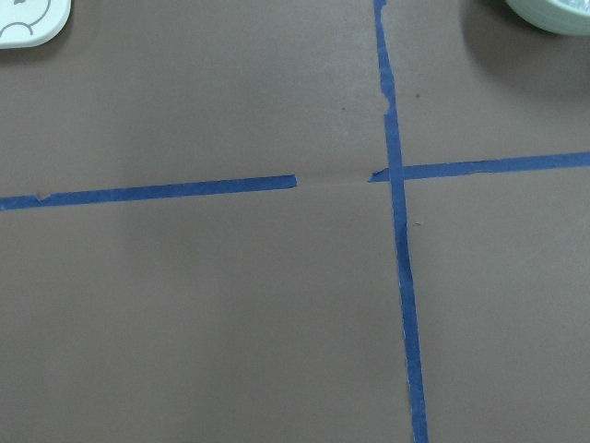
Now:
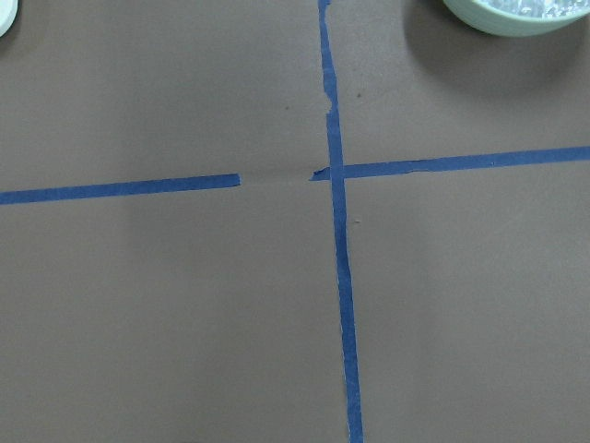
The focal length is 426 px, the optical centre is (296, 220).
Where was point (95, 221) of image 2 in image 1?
[149, 223]
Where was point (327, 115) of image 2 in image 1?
[385, 116]
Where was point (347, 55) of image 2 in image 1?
[404, 55]
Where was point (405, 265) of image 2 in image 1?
[468, 268]
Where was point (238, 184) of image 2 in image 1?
[294, 185]
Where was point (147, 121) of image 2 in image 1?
[201, 122]
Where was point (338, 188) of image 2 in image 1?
[398, 190]
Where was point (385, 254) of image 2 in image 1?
[448, 257]
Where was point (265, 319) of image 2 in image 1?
[325, 324]
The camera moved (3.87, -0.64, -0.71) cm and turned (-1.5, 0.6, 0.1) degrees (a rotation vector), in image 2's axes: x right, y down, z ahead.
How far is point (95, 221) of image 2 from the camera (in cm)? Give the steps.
In image 1: (149, 223)
Lens distortion: small
Corrected for the turn = (149, 223) rotated by (1.5, -0.6, -0.1) degrees = (144, 212)
Shift in x = 144 - 95 = 49 px
Pixels from centre = 144 - 296 = -152 px
Depth = (focal length * move right - pixels from centre * move ahead) / shift = (426 * 3.87 - (-152) * (-0.71)) / 49 = (1648.62 - 107.92) / 49 = 1540.7 / 49 = 31.4 cm
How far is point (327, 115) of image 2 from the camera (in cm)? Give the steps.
In image 1: (385, 116)
Lens distortion: small
Corrected for the turn = (385, 116) rotated by (1.5, -0.6, -0.1) degrees = (381, 104)
Shift in x = 381 - 327 = 54 px
Pixels from centre = 381 - 296 = 85 px
Depth = (focal length * move right - pixels from centre * move ahead) / shift = (426 * 3.87 - 85 * (-0.71)) / 54 = (1648.62 - (-60.35)) / 54 = 1708.97 / 54 = 31.6 cm
